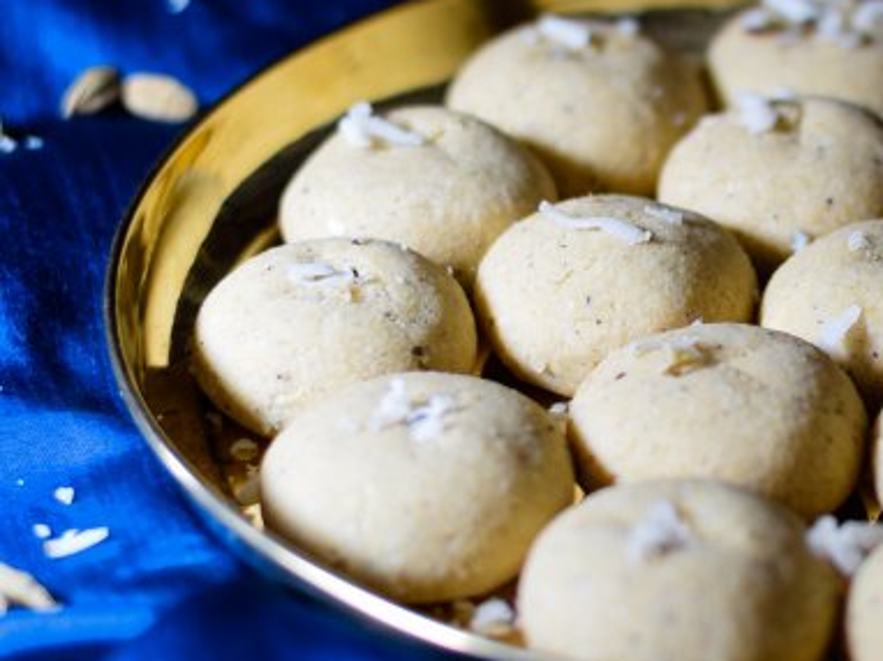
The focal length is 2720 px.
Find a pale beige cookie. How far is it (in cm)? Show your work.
Pixel: (680, 585)
Edge pixels: (521, 574), (837, 599)
Apparent size = sqrt((837 - 521)^2 + (599 - 574)^2) = 317 px
Physical size: about 4.4 cm
Distance = focal length * physical size / apparent size = 2720 * 4.4 / 317 = 37.8 cm
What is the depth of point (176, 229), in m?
0.476
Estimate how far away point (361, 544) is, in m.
0.392
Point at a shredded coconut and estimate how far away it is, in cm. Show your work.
Pixel: (595, 225)
Edge pixels: (539, 211), (653, 236)
Apparent size = sqrt((653 - 539)^2 + (236 - 211)^2) = 117 px
Physical size: about 1.9 cm
Distance = focal length * physical size / apparent size = 2720 * 1.9 / 117 = 44.2 cm
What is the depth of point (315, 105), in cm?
51.6
